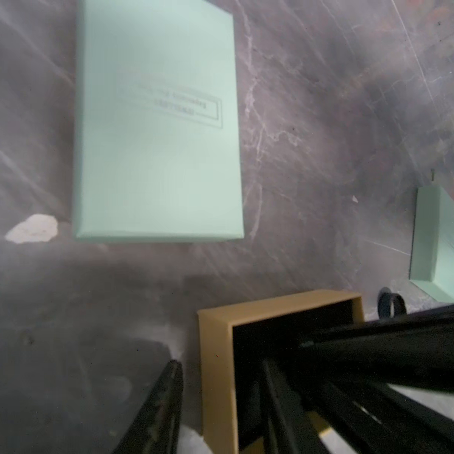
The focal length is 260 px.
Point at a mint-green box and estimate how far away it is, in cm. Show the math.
Pixel: (158, 188)
Edges: (75, 120), (237, 120)
Size in the image = 237 - 75 = 162 px
True size ≈ 5.0 cm
Depth = focal length · true size / size in the image = 260 · 5.0 / 162 = 8.0 cm
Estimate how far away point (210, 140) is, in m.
0.08
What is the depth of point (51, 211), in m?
0.08
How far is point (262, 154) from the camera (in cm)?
13.1
